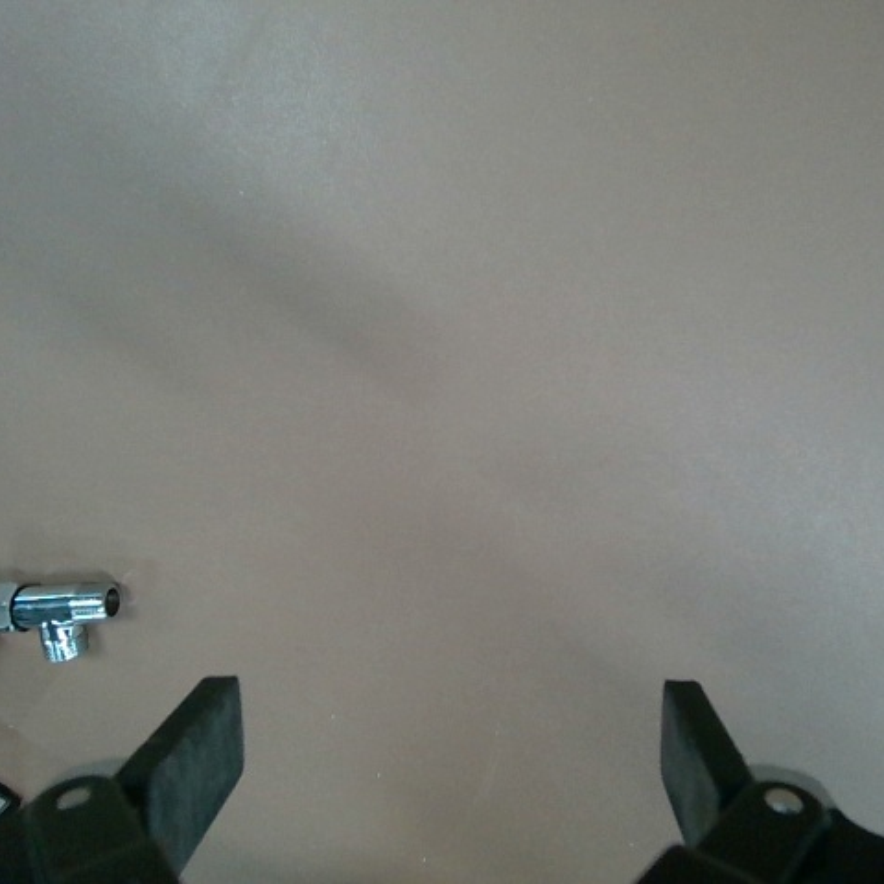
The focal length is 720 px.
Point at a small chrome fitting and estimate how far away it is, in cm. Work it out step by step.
Pixel: (58, 612)
Edges: (52, 586), (52, 662)
Size in the image = 662 - 586 = 76 px
Actual size ≈ 3.9 cm
Depth = focal length * actual size / size in the image = 720 * 3.9 / 76 = 36.9 cm
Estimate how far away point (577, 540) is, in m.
0.360
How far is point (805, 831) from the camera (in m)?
0.098
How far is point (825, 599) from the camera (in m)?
0.366
